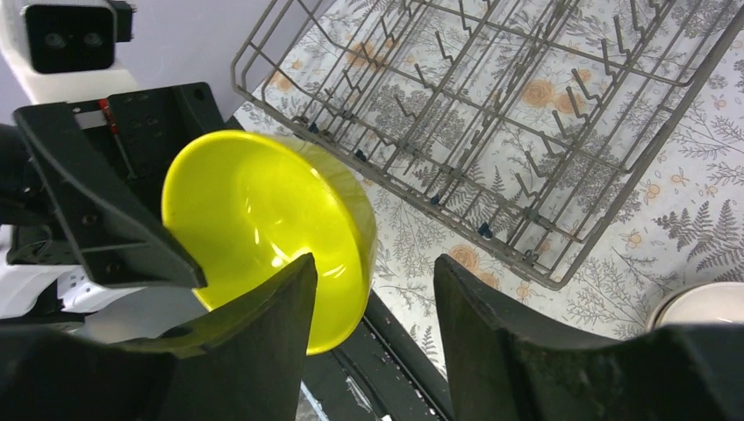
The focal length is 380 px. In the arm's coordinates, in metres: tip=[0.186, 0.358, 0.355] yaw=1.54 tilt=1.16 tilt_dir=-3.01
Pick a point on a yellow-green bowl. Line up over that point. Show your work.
Yellow-green bowl: at (267, 203)
Where the gripper would land: (375, 262)
Gap right in the image ≈ -0.073 m
Gap up in the image ≈ 0.039 m
Image right, in the arm's axes = (cos(yaw), sin(yaw)) = (cos(1.54), sin(1.54)) = (0.031, 1.000)
Image up, in the arm's axes = (-sin(yaw), cos(yaw)) = (-1.000, 0.031)
Move = gap right · image right + gap up · image up = -0.073 · (0.031, 1.000) + 0.039 · (-1.000, 0.031) = (-0.041, -0.072) m
New position = tip + move = (0.186, 0.358) + (-0.041, -0.072) = (0.145, 0.286) m
Length of the move = √((-0.041)² + (-0.072)²) = 0.083 m
Lined up before moving (within 0.02 m)? 0.083 ≥ 0.02, so no
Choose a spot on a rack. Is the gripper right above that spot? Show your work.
Rack: at (507, 123)
Where the gripper would land: (375, 262)
Gap right in the image ≈ 0.050 m
Gap up in the image ≈ 0.221 m
Image right, in the arm's axes = (cos(yaw), sin(yaw)) = (cos(1.54), sin(1.54)) = (0.031, 1.000)
Image up, in the arm's axes = (-sin(yaw), cos(yaw)) = (-1.000, 0.031)
Move = gap right · image right + gap up · image up = 0.050 · (0.031, 1.000) + 0.221 · (-1.000, 0.031) = (-0.219, 0.057) m
New position = tip + move = (0.186, 0.358) + (-0.219, 0.057) = (-0.033, 0.415) m
Length of the move = √((-0.219)² + 0.057²) = 0.226 m
Lined up (within 0.02 m)? 0.226 ≥ 0.02, so no
